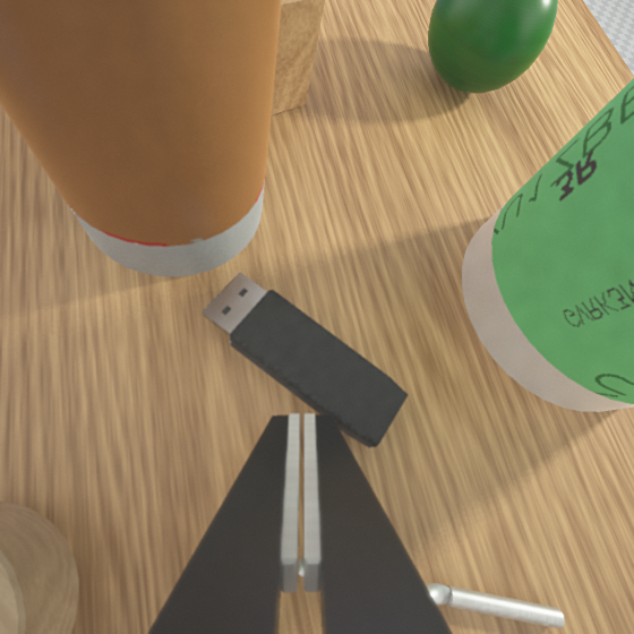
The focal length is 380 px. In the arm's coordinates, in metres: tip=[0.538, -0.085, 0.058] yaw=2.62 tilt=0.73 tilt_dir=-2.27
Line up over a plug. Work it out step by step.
Plug: at (307, 359)
Spot straight below the gripper: (297, 427)
Offset right in the image ≈ 0.001 m
Offset up in the image ≈ 0.014 m
Image right, in the arm's axes = (cos(yaw), sin(yaw)) = (cos(2.62), sin(2.62)) = (-0.867, 0.498)
Image up, in the arm's axes = (-sin(yaw), cos(yaw)) = (-0.498, -0.867)
Move = offset right * image right + offset up * image up = 0.001 * (-0.867, 0.498) + 0.014 * (-0.498, -0.867) = (-0.008, -0.012) m
Goal = tip + move = (0.538, -0.085) + (-0.008, -0.012) = (0.530, -0.097) m
Length of the move = sqrt((-0.008)^2 + (-0.012)^2) = 0.014 m
Lined up before moving (within 0.02 m)? 0.014 < 0.02, so yes
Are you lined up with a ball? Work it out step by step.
Ball: at (488, 40)
Spot straight below the gripper: (297, 427)
Offset right in the image ≈ 0.055 m
Offset up in the image ≈ 0.113 m
Image right, in the arm's axes = (cos(yaw), sin(yaw)) = (cos(2.62), sin(2.62)) = (-0.867, 0.498)
Image up, in the arm's axes = (-sin(yaw), cos(yaw)) = (-0.498, -0.867)
Move = offset right * image right + offset up * image up = 0.055 * (-0.867, 0.498) + 0.113 * (-0.498, -0.867) = (-0.104, -0.071) m
Goal = tip + move = (0.538, -0.085) + (-0.104, -0.071) = (0.434, -0.156) m
Length of the move = sqrt((-0.104)^2 + (-0.071)^2) = 0.126 m
Lined up (within 0.02 m)? 0.126 >= 0.02, so no
